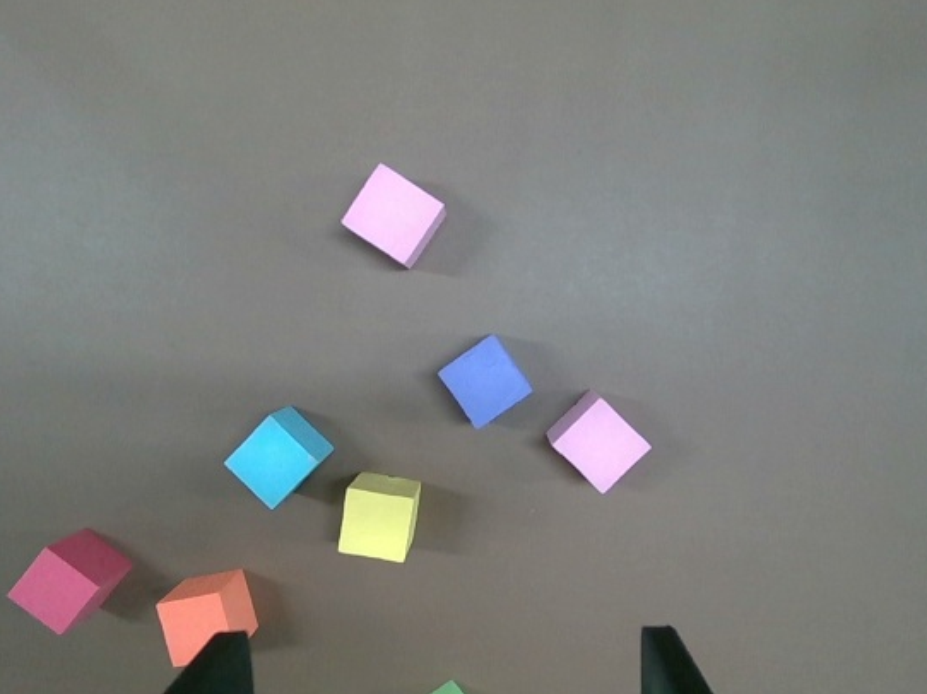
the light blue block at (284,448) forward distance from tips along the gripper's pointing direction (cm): 40.1
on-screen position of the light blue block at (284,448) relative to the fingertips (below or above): above
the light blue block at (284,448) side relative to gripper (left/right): left
